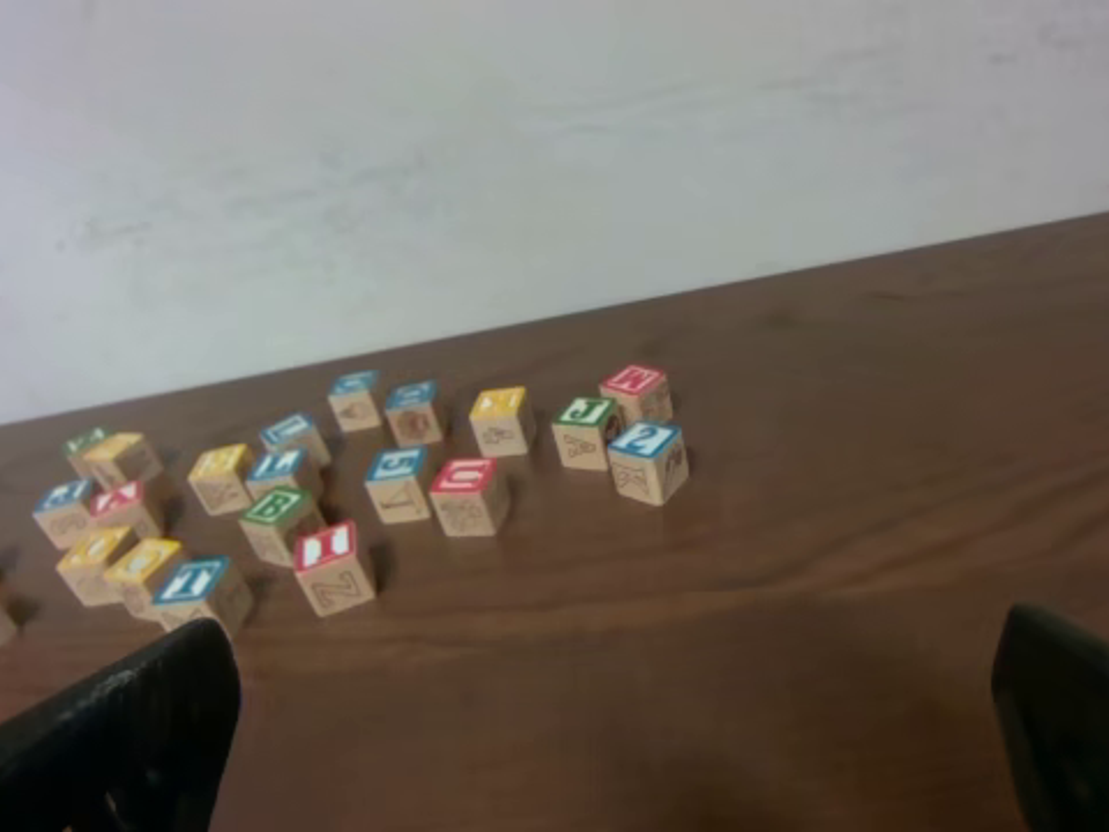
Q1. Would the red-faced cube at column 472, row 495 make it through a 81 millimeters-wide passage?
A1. yep

